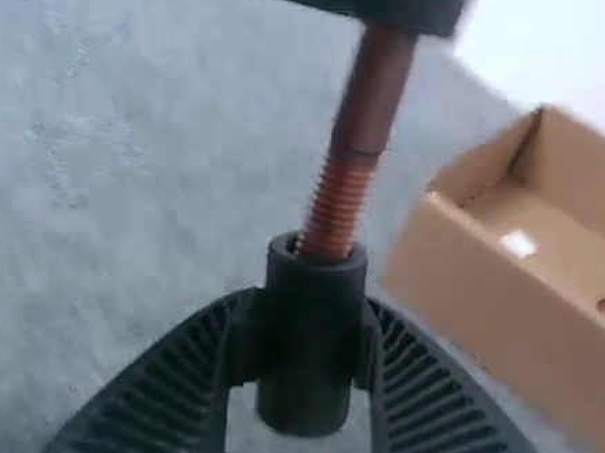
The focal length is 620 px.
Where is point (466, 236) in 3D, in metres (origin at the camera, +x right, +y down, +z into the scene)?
(0.079, 0.005, 0.293)

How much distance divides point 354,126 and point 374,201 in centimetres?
27.9

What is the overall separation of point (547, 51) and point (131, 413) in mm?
523

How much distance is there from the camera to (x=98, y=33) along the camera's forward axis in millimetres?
436

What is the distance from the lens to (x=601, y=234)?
427mm

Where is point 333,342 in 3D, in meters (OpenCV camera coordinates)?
(0.006, 0.022, 0.119)

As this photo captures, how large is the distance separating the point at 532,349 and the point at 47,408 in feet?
0.698

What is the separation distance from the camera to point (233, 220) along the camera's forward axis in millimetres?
343

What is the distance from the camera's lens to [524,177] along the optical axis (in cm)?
45.1

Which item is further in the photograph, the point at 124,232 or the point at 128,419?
the point at 124,232

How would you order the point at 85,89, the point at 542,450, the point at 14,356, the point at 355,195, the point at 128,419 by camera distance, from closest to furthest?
the point at 128,419 < the point at 355,195 < the point at 14,356 < the point at 542,450 < the point at 85,89

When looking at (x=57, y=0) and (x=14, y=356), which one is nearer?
(x=14, y=356)

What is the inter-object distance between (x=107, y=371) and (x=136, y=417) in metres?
0.187

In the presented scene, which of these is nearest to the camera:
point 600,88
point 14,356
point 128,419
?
point 128,419

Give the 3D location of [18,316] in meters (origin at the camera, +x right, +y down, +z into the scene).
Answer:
(-0.117, 0.037, 0.270)

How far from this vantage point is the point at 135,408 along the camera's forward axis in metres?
0.090

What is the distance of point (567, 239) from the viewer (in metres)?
0.411

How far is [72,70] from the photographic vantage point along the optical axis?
397 millimetres

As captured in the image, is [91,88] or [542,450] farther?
[91,88]

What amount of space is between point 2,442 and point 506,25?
1.642ft

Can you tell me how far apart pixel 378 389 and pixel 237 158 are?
0.965ft

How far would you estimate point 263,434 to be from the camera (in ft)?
0.864

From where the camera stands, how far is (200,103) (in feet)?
1.343
